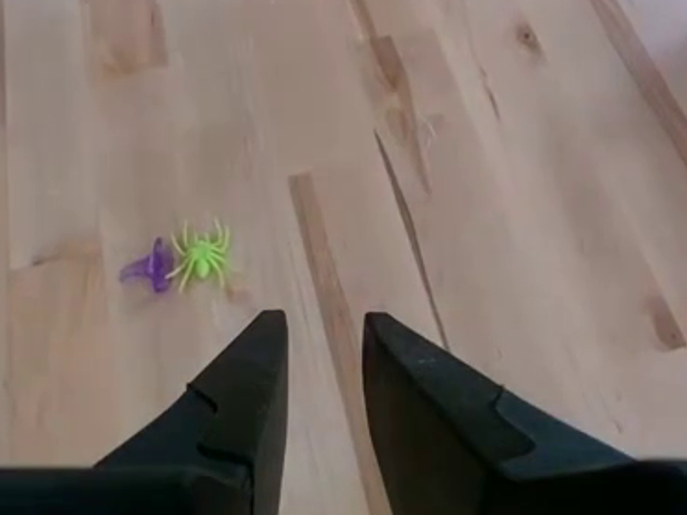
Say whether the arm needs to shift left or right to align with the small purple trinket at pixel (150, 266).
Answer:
left
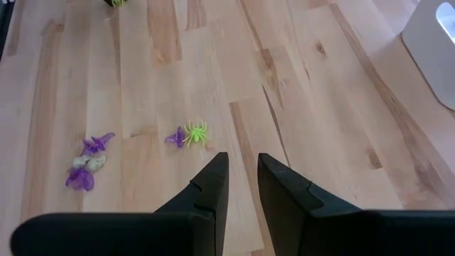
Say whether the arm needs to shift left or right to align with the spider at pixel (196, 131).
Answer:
left
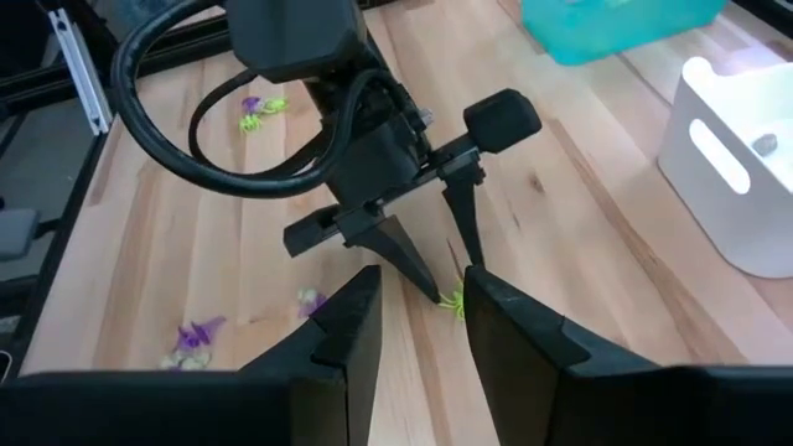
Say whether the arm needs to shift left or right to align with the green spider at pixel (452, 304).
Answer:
right
